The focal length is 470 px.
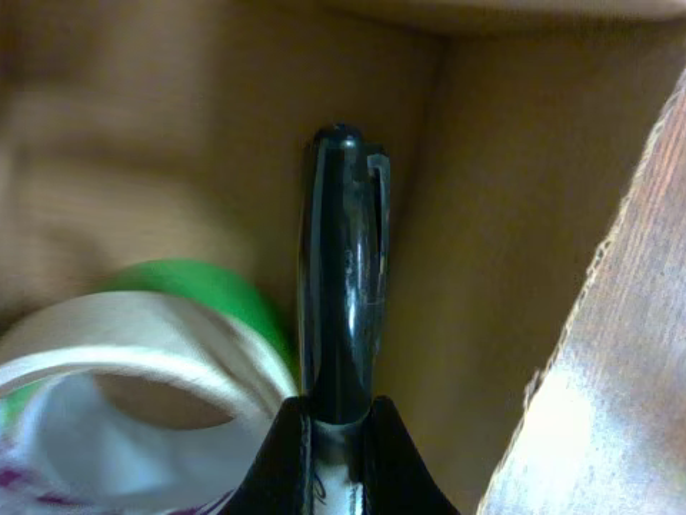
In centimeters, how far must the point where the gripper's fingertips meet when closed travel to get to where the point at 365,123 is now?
10.1

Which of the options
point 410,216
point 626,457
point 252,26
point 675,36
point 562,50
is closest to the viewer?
point 675,36

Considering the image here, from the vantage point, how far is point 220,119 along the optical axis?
151 mm

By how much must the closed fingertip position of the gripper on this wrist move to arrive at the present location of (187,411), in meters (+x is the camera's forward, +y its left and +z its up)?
(0.100, 0.065, -0.031)

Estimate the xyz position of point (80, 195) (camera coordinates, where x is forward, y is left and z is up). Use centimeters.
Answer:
(15.5, 8.8, 2.1)

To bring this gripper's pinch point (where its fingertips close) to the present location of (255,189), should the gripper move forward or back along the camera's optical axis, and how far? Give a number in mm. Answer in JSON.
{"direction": "forward", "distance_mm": 67}

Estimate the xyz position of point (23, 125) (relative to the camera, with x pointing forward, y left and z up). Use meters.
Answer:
(0.144, 0.100, 0.041)

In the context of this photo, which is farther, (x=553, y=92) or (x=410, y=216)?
(x=410, y=216)

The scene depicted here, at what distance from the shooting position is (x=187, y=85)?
0.479 ft

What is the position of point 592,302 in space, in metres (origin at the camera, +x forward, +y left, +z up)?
(0.203, -0.110, -0.020)

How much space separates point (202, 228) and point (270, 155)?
0.036 metres

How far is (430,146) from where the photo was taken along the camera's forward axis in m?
0.154

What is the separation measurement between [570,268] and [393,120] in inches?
3.83

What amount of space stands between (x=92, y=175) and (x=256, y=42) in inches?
2.73

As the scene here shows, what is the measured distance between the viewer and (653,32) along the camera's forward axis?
0.067 metres

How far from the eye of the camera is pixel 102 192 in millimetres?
156

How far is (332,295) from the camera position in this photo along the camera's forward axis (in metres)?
0.073

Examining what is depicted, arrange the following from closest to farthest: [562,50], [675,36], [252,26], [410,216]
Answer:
[675,36], [562,50], [252,26], [410,216]

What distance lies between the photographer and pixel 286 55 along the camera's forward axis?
0.478 ft

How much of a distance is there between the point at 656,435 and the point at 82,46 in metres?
0.314

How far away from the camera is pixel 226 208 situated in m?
0.163

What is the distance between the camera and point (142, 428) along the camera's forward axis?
0.189 m

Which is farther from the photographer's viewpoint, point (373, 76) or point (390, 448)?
point (373, 76)

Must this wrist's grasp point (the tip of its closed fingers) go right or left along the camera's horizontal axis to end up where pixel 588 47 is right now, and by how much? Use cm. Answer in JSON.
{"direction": "right", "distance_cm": 4.3}

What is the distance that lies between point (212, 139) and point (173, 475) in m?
0.127

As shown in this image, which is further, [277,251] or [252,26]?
[277,251]

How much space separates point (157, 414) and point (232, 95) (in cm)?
13.2
